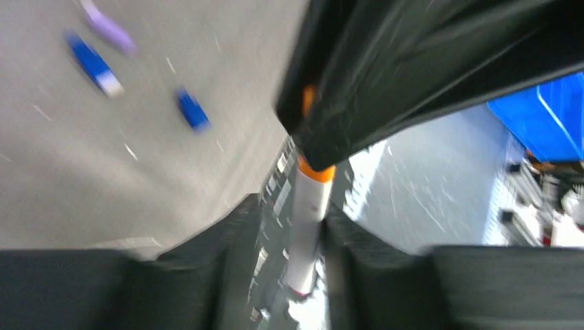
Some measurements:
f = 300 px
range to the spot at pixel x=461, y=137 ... 52.2 centimeters
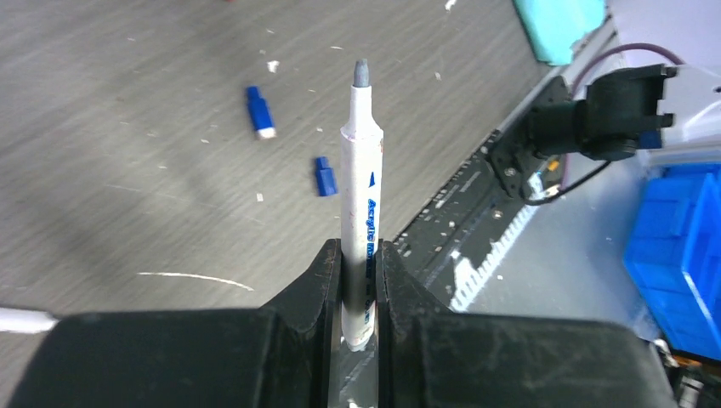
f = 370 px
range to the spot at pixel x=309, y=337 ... 6.0 centimeters
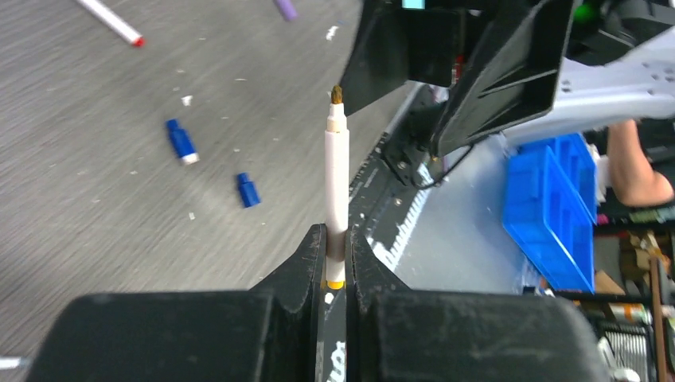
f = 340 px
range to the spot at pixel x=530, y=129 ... 75.0 centimeters
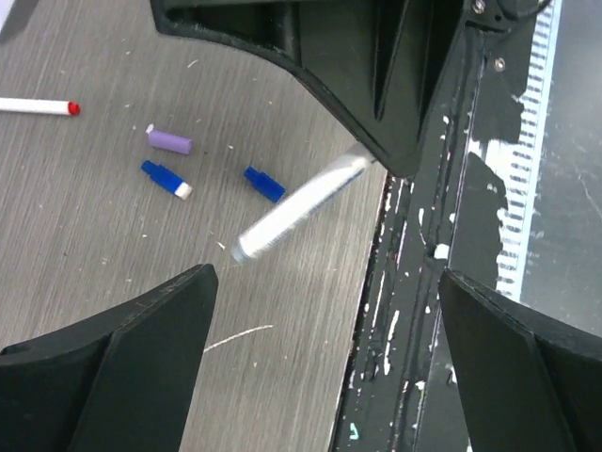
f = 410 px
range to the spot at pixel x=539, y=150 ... 34.1 centimeters
